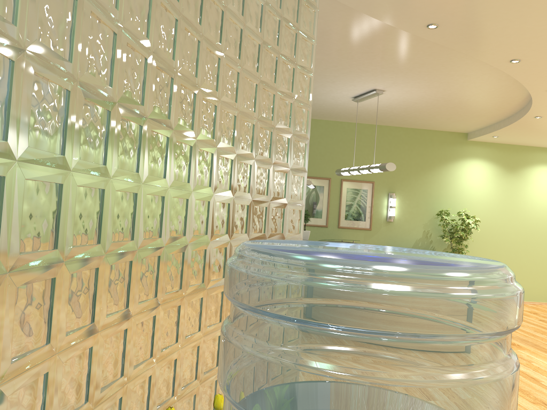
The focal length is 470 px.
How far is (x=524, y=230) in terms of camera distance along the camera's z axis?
33.0 feet

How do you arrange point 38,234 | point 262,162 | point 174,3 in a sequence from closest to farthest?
point 38,234, point 174,3, point 262,162

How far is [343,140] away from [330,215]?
1565mm

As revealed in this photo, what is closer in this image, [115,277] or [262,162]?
[115,277]

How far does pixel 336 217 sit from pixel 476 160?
322 centimetres

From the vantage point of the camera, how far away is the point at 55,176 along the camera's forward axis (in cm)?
98

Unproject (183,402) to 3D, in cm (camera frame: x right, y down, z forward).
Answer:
(-35, 77, 185)

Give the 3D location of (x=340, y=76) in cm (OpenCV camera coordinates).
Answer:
(92, -179, 658)

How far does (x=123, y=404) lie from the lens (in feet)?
4.61

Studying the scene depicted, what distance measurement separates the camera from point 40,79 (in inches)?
35.7

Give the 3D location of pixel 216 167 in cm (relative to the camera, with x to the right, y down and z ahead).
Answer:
(-24, -16, 201)

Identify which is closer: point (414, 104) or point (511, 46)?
point (511, 46)

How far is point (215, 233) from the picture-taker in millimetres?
2049

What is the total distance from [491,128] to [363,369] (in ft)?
31.7

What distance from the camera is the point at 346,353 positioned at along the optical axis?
1.24ft

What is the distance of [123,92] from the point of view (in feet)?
4.16

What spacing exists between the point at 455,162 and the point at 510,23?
6024 mm

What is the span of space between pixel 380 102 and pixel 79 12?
7.28 meters

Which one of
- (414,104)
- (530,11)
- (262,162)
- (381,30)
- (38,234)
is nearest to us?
(38,234)

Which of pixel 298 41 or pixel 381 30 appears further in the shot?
pixel 381 30

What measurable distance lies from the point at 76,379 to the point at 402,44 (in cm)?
502

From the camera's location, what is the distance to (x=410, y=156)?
9783 mm

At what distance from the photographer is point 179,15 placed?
5.29 feet
